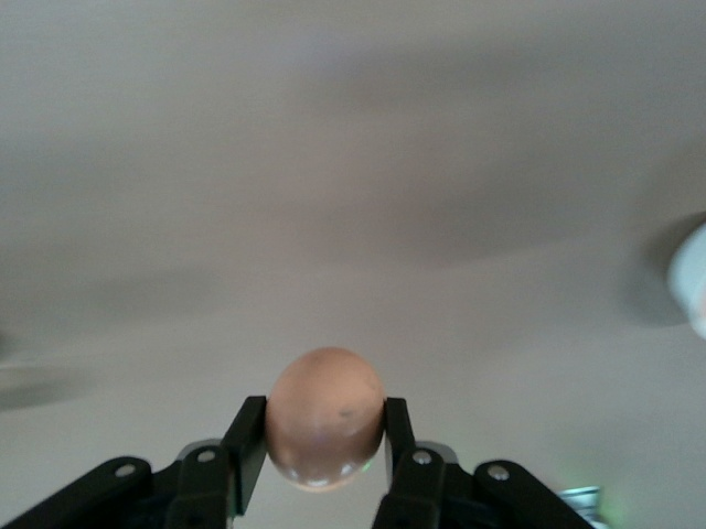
How far does the camera sit from the egg near (324,417)? -> approx. 13.8 centimeters
farther from camera: the spot at pixel (428,139) or the spot at pixel (150,36)? -> the spot at pixel (428,139)
How far away from the viewer does the spot at pixel (92,314) sit? -> approx. 33.4 centimeters
What's the depth to the spot at pixel (633,131)? -> approx. 29.4 centimeters
Where along the depth axis is the spot at pixel (320,328), counting from the camera? -> approx. 35.9 centimeters
